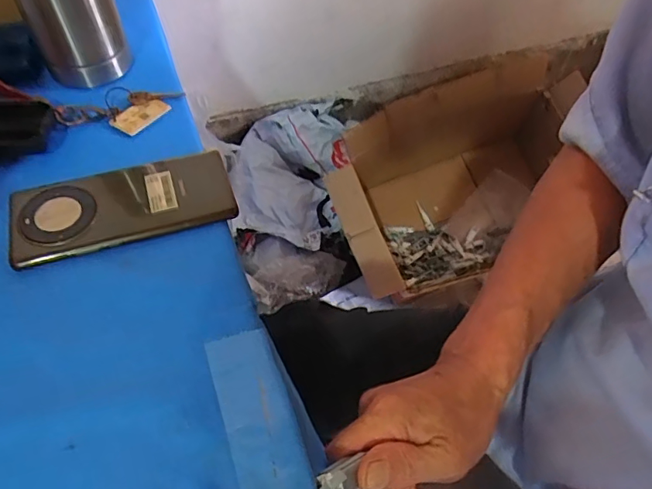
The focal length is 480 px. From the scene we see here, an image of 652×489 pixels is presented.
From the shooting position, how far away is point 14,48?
0.451 m

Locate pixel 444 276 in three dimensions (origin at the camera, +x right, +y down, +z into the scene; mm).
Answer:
(247, 68, 1012)

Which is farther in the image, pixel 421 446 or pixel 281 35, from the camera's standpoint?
pixel 281 35

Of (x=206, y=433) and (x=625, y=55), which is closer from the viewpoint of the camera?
(x=206, y=433)

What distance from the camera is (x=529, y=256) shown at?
1.190 feet

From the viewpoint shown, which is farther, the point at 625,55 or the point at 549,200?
the point at 549,200

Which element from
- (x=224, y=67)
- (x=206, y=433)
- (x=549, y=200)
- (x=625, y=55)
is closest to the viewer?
(x=206, y=433)

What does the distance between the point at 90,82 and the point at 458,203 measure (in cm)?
82.3

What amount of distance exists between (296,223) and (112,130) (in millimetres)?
576

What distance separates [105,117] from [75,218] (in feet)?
0.396

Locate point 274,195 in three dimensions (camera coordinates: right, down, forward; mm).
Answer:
(-103, -98, 971)

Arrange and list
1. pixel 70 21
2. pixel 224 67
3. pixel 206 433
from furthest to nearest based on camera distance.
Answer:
pixel 224 67, pixel 70 21, pixel 206 433

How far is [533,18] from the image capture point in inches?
41.52

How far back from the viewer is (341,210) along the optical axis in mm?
889

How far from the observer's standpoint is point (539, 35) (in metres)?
1.100

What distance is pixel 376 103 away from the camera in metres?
1.077

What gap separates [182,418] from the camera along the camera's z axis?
290 mm

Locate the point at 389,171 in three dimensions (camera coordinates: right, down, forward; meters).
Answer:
(0.132, -0.152, 1.013)

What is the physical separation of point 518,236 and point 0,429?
0.373m

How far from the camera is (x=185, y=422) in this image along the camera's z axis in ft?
0.945

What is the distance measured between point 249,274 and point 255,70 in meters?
0.380

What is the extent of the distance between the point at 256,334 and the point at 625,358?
0.802 ft

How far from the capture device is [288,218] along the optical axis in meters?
0.979
